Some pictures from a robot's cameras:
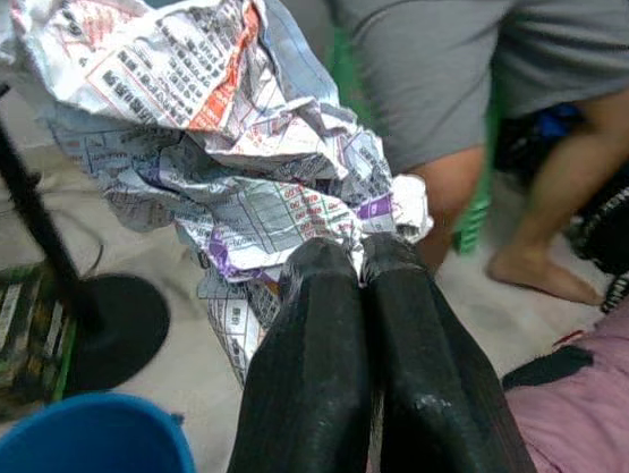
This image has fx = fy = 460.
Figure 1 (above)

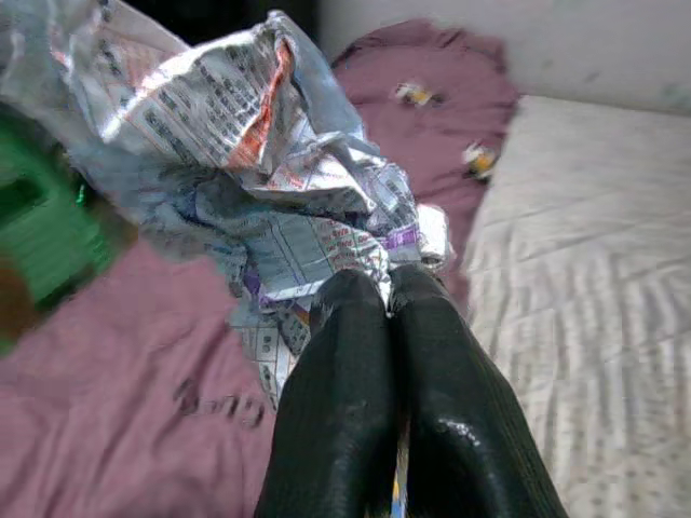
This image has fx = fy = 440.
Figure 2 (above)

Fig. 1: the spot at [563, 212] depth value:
88 cm
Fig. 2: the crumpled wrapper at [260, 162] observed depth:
11 cm
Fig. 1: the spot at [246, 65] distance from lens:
11 cm
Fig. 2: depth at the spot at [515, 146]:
96 cm
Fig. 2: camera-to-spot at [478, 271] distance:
64 cm
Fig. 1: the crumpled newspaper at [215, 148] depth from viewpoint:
10 cm
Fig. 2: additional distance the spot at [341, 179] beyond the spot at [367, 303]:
4 cm
